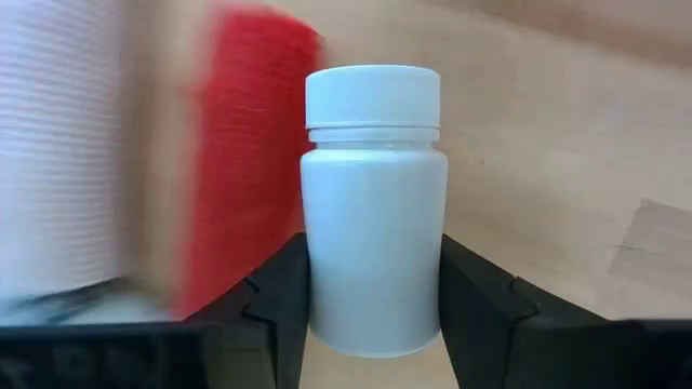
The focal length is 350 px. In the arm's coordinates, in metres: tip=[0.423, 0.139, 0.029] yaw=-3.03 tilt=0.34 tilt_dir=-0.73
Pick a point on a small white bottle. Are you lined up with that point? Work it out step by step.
Small white bottle: at (372, 211)
Where the gripper would land: (379, 255)
Error right in the image ≈ 0.002 m
Error up in the image ≈ 0.018 m
Image right, in the arm's axes = (cos(yaw), sin(yaw)) = (cos(-3.03), sin(-3.03)) = (-0.994, -0.111)
Image up, in the arm's axes = (-sin(yaw), cos(yaw)) = (0.111, -0.994)
Move = error right × image right + error up × image up = 0.002 × (-0.994, -0.111) + 0.018 × (0.111, -0.994) = (0.000, -0.018) m
New position = tip + move = (0.423, 0.139) + (0.000, -0.018) = (0.423, 0.121) m
Distance to move = √(0.000² + (-0.018)²) = 0.018 m
Lined up (within 0.02 m)? 0.018 < 0.02, so yes
